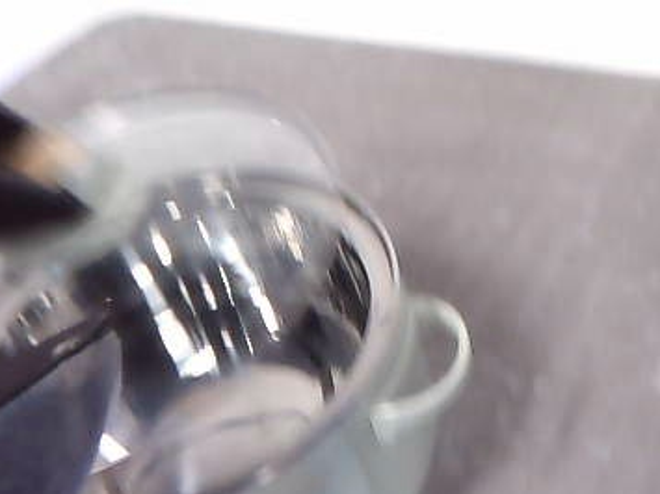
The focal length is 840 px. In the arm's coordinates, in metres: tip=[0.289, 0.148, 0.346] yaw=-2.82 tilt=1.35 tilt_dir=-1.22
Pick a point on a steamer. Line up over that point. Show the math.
Steamer: at (346, 476)
Where the gripper would land: below the picture
Error right in the picture ≈ -0.053 m
Error up in the picture ≈ 0.145 m
Picture right, in the arm's axes = (cos(yaw), sin(yaw)) = (cos(-2.82), sin(-2.82)) = (-0.949, -0.316)
Picture up, in the arm's axes = (-sin(yaw), cos(yaw)) = (0.316, -0.949)
Move = error right * picture right + error up * picture up = -0.053 * (-0.949, -0.316) + 0.145 * (0.316, -0.949) = (0.096, -0.121) m
Target = tip + move = (0.289, 0.148) + (0.096, -0.121) = (0.385, 0.027) m
Length of the move = sqrt(0.096^2 + (-0.121)^2) = 0.154 m
Lined up before the move (within 0.02 m)? 0.154 >= 0.02, so no
